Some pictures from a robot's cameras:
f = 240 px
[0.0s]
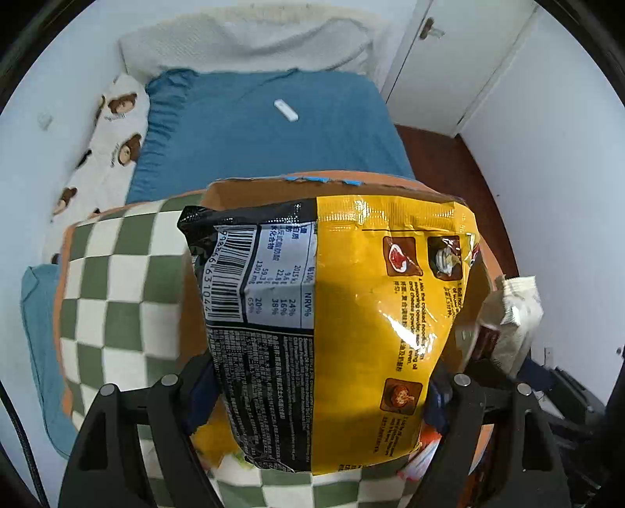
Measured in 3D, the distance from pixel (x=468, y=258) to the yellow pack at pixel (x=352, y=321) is 5.5 cm.
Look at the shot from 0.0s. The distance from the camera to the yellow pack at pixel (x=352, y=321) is 7.1 cm.
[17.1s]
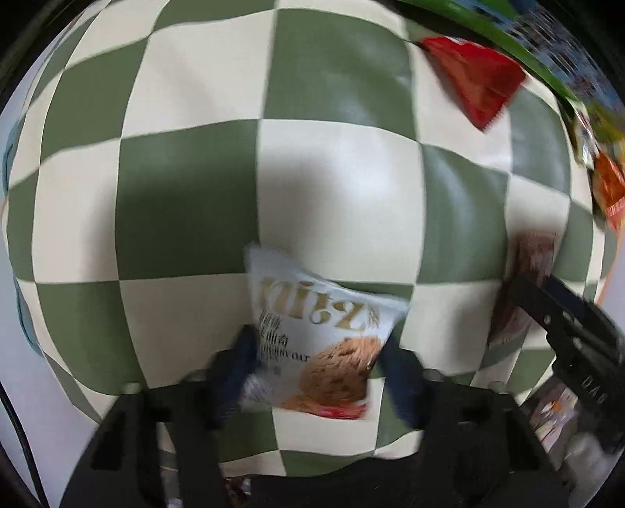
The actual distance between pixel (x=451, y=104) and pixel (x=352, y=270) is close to 11.4 cm.
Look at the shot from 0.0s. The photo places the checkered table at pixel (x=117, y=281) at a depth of 27.1 cm.
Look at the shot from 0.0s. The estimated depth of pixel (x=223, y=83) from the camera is 87.7 cm.
